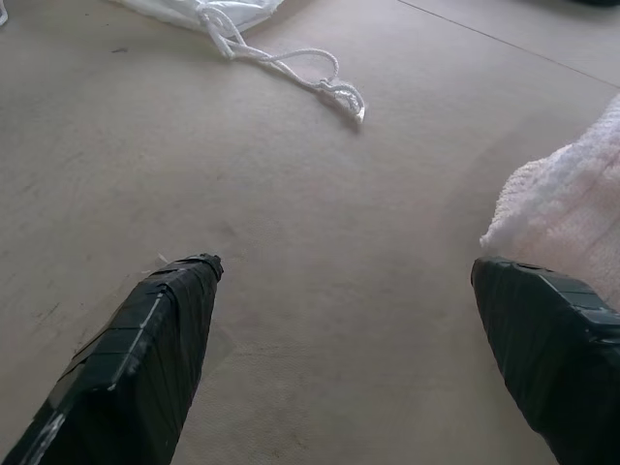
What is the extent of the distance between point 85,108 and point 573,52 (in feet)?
1.089

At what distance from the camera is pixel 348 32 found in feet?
0.883

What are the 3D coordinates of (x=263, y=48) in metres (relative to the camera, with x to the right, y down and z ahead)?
(-0.025, -0.116, 0.243)

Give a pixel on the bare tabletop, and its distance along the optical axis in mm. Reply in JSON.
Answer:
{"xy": [292, 214], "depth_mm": 161}

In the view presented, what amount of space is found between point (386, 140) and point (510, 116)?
8.4 cm

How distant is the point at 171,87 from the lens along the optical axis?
8.28 inches

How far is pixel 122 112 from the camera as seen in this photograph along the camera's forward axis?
0.634ft

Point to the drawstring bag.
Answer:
(208, 11)

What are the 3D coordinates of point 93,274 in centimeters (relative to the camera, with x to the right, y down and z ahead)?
(-7.4, 1.5, 13.6)

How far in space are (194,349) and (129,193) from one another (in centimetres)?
10.3

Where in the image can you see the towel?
(571, 204)

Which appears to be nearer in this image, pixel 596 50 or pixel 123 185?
pixel 123 185

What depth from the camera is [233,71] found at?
225 millimetres

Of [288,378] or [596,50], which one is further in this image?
[596,50]

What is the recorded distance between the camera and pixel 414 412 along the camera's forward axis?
4.41 inches

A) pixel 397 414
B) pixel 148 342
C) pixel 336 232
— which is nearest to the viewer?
pixel 148 342

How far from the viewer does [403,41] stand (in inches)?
10.64

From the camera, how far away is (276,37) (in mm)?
252

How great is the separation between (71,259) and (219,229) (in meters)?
0.054

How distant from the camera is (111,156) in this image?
0.174 m
